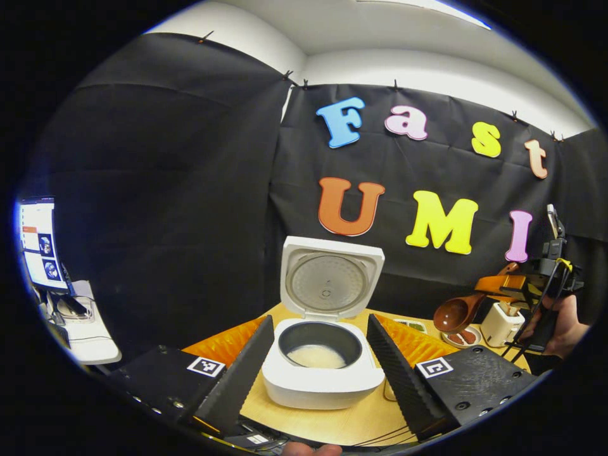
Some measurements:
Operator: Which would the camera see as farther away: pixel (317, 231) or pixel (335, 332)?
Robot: Pixel (317, 231) is further.
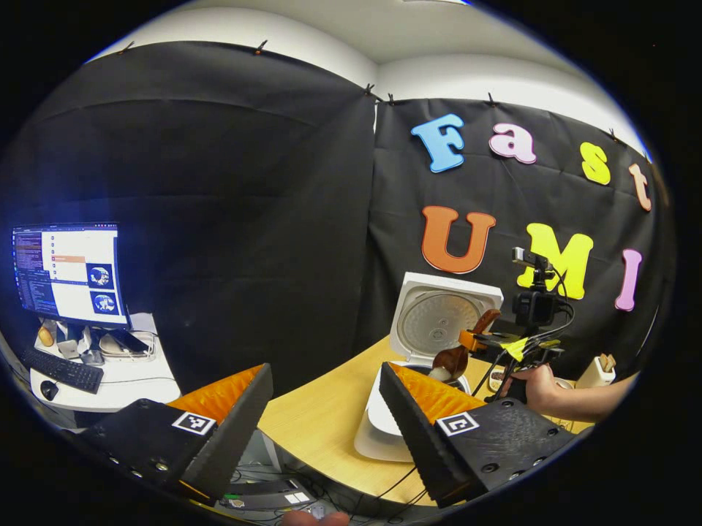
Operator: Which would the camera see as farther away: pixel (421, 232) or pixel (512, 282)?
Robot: Pixel (421, 232) is further.
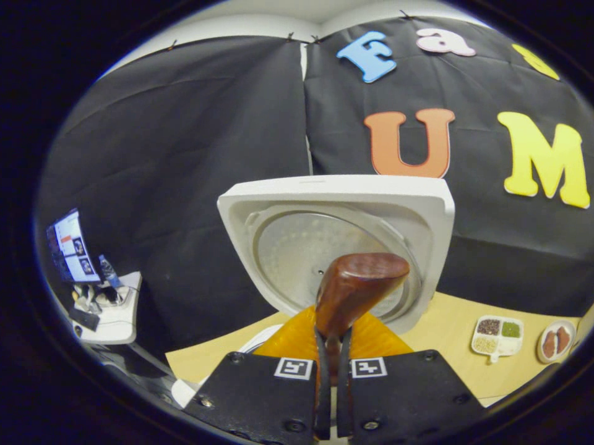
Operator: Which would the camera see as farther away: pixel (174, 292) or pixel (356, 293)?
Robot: Pixel (174, 292) is further.
